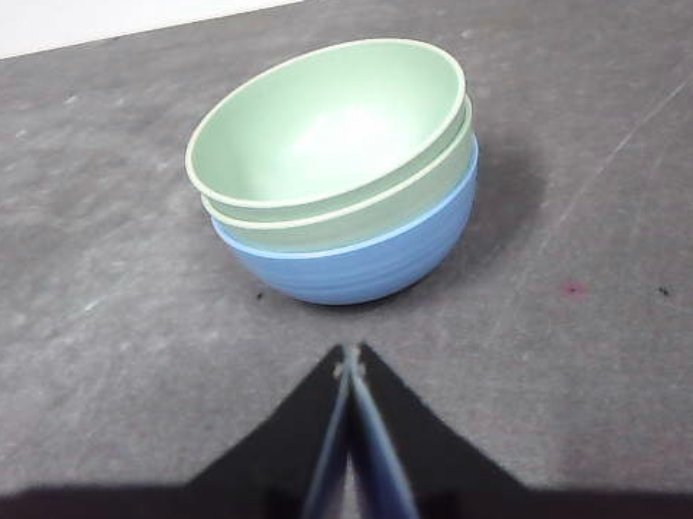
Compute the depth of the surface at 436,172 in camera coordinates. Measure in cm.
26.4 cm
Need the farther of the surface at 16,451 and the surface at 2,174 from the camera.
The surface at 2,174
Does the surface at 203,113 appear closer to the camera than the surface at 135,214 in this picture?
No
From the viewpoint of this shot, is the surface at 536,184 under 70 cm away?
Yes
Looking at this photo, what's the depth of the surface at 650,360 (cm)?
25.6 cm
